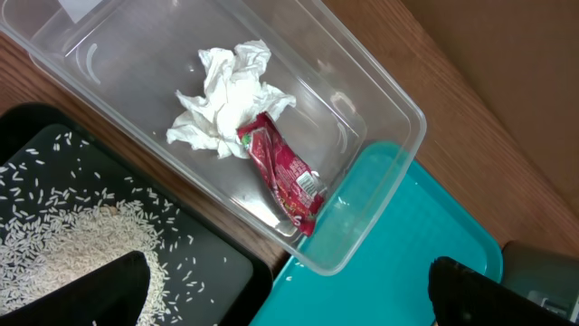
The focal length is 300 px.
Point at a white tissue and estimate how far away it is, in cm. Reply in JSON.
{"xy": [238, 98], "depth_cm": 27.5}
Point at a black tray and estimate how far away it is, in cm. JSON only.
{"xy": [236, 279], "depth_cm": 31.6}
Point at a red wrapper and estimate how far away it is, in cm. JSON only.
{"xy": [294, 184], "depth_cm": 32.3}
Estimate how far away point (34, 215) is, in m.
0.257
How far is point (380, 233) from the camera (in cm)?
38.6
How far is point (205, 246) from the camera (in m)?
0.307
